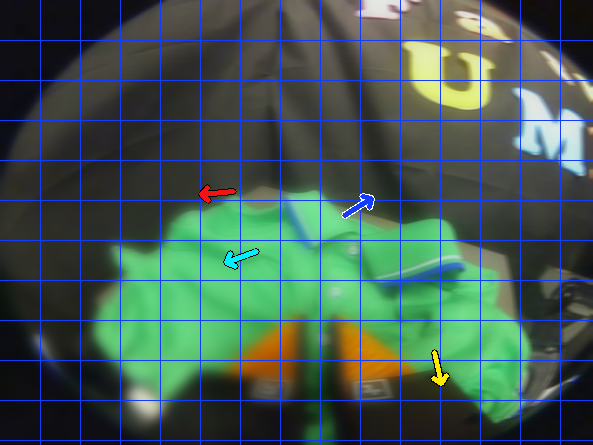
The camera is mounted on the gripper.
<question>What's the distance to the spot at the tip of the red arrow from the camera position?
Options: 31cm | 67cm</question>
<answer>67cm</answer>
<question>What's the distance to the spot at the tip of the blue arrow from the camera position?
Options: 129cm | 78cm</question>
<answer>78cm</answer>
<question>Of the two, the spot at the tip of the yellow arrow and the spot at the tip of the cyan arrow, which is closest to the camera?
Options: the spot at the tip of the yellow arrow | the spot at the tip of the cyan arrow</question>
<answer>the spot at the tip of the yellow arrow</answer>
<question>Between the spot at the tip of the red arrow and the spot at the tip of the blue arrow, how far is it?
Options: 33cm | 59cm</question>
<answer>59cm</answer>
